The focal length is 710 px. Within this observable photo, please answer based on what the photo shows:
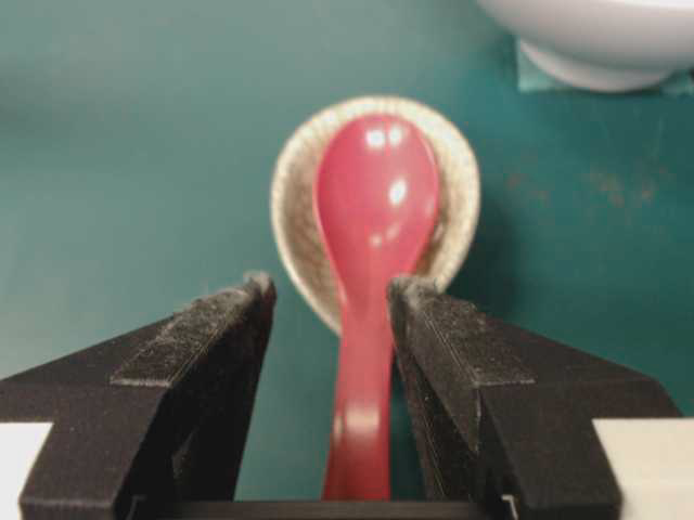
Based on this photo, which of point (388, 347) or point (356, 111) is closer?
point (388, 347)

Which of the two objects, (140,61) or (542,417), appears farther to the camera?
(140,61)

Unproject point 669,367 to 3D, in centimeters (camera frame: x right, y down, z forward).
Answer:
(9.5, 2.9, 20.5)

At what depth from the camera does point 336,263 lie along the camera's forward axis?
0.198m

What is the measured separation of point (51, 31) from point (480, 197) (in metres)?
0.205

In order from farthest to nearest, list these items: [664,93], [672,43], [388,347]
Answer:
[664,93] > [672,43] > [388,347]

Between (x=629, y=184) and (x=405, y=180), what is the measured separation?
0.279ft

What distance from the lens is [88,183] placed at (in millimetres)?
257

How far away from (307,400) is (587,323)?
0.088 meters

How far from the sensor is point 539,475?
2.94 inches

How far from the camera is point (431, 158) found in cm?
21.6

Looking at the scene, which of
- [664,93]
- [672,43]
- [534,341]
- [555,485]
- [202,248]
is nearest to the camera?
[555,485]

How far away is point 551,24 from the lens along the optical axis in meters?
0.216

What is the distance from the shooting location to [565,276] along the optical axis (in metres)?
0.224

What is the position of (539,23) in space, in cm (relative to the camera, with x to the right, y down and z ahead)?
(6.1, -7.7, 21.8)

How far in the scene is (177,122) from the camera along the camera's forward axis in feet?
0.896

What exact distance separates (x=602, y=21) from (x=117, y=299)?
17.1 cm

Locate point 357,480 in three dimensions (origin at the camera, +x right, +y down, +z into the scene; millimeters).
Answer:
(3, 45, 149)

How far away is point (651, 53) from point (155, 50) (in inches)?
7.69

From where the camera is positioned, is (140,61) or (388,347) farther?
(140,61)

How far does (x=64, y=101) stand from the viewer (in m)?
0.283

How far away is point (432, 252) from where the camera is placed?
0.210 m

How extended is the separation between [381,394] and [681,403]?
0.095 m
